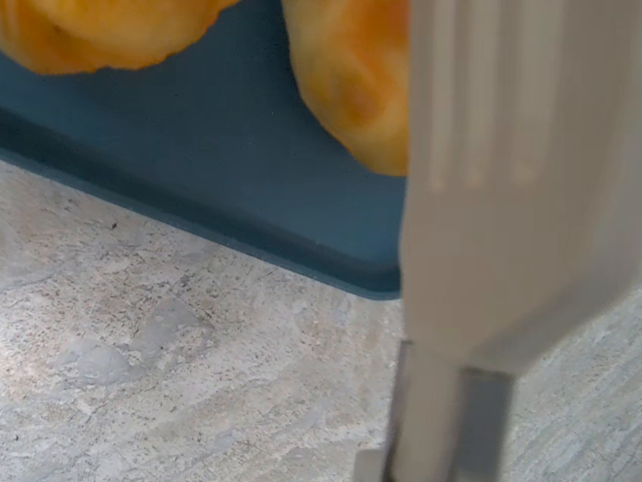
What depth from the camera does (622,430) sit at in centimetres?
34.5

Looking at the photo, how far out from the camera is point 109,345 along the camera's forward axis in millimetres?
151

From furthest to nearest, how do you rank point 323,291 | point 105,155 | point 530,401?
point 530,401
point 323,291
point 105,155

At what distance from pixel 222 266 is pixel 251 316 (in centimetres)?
2.2

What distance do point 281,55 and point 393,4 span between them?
0.117 feet

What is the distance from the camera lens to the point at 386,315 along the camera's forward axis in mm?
216

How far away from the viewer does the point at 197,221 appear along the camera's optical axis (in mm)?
143

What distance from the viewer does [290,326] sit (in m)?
0.19

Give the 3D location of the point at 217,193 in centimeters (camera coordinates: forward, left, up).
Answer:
(15.5, 3.3, 1.3)

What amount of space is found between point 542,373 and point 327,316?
0.14m

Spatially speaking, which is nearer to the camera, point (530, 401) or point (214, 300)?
point (214, 300)

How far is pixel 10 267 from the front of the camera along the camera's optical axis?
0.419 feet

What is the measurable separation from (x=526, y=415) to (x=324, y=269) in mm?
166

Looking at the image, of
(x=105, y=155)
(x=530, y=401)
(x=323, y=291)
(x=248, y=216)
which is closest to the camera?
(x=105, y=155)

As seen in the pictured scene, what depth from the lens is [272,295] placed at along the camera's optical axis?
0.595ft

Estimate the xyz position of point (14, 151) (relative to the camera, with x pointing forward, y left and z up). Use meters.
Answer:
(0.108, 0.073, 0.020)

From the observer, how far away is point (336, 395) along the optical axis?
213mm

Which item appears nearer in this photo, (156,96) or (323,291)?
(156,96)

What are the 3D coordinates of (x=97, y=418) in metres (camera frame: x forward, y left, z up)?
(0.156, 0.074, -0.056)

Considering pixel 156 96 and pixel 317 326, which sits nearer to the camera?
pixel 156 96

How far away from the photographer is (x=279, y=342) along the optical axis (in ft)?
0.62

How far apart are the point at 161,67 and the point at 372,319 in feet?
0.40

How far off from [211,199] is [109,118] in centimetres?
3.9
